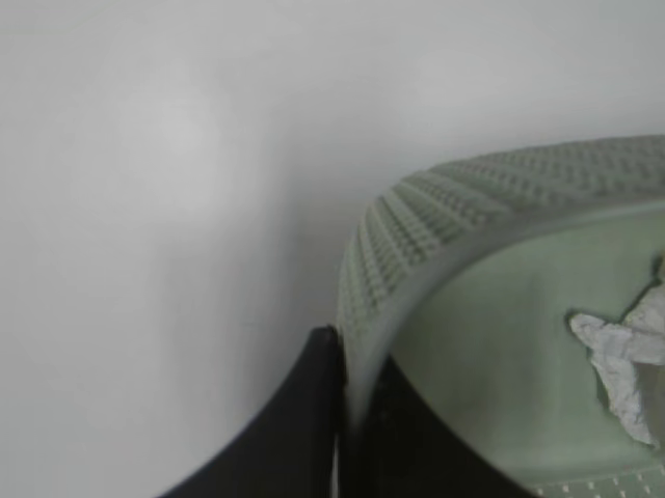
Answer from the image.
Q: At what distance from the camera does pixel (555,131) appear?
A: approx. 235 millimetres
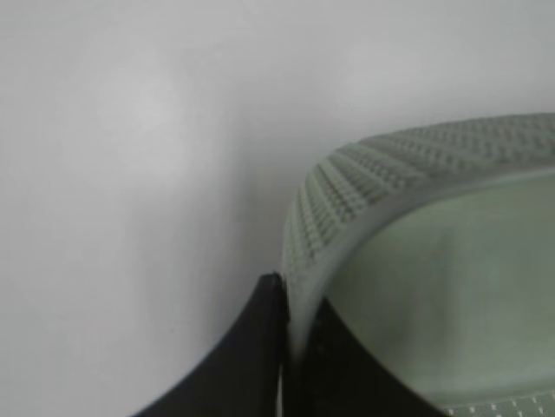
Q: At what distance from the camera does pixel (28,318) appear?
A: approx. 234 millimetres
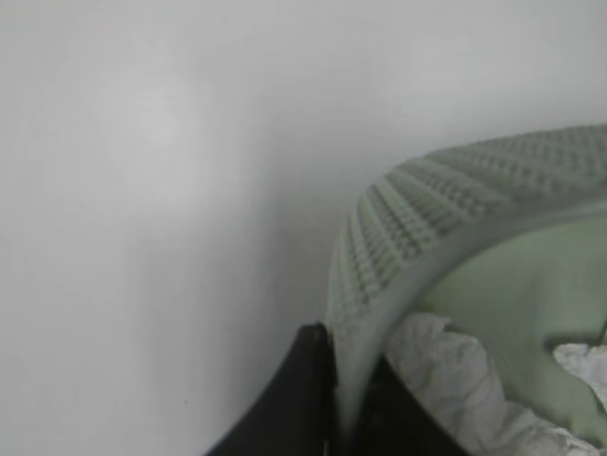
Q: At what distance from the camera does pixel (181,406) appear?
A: approx. 245 millimetres
